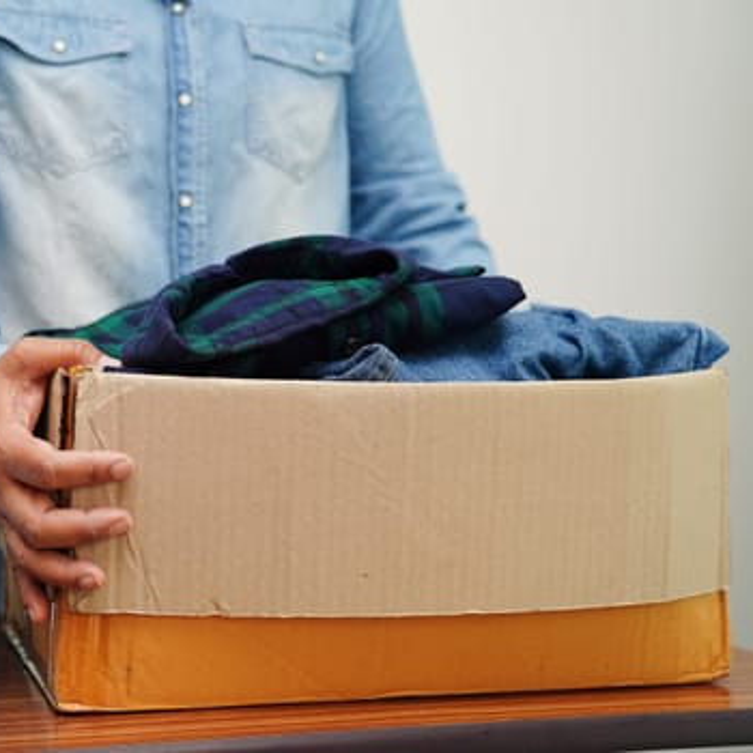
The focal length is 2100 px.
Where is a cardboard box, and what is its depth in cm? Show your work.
Position in the image: (394, 538)
Edge pixels: (7, 603), (723, 519)
Span in pixels = √((723 - 7)² + (603 - 519)²) = 721 px
True span ≈ 44.0 cm
Distance from the camera = focal length · true span / span in pixels = 2100 · 44.0 / 721 = 128.2 cm
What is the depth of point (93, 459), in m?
1.237
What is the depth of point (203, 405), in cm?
124.0
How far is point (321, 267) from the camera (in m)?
1.380
